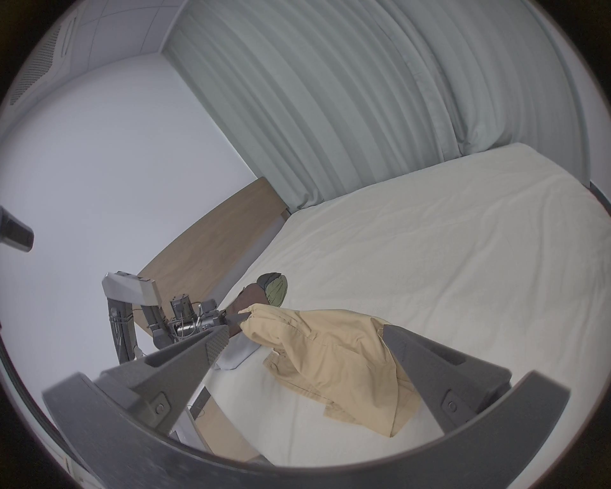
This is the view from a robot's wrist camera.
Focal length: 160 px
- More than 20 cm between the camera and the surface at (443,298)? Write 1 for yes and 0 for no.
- 1
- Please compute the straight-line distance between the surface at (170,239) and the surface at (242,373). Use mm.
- 949 mm
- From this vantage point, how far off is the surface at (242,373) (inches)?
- 17.8 in
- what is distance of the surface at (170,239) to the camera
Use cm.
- 90.6 cm
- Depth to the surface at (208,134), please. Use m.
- 1.195 m
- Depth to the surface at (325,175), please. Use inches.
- 51.5 in
